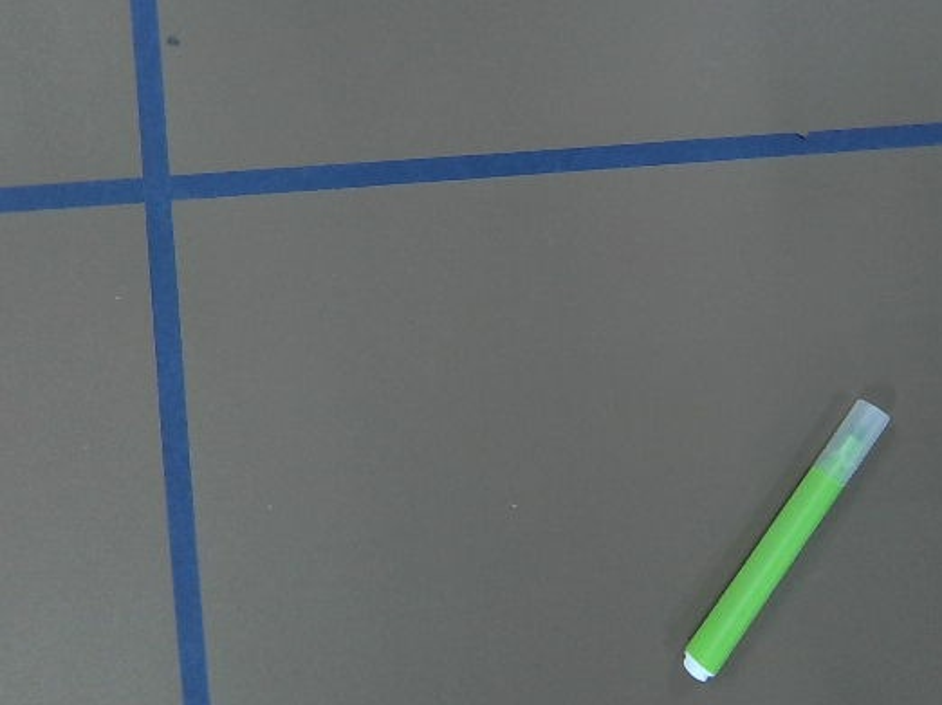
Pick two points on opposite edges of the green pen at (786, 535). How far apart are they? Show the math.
Actual span ≈ 13.4 cm
Edge pixels: (691, 675), (874, 407)
Span in the image = sqrt((874 - 691)^2 + (675 - 407)^2) = 325 px
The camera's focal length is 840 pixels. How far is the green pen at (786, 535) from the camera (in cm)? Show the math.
Distance = focal length * actual span / span in the image = 840 * 13.4 / 325 = 34.6 cm
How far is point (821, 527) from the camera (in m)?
0.36
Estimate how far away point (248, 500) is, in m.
0.34
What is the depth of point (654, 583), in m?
0.35
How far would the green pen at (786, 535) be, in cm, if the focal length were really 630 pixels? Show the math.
Distance = focal length * actual span / span in the image = 630 * 13.4 / 325 = 26.0 cm
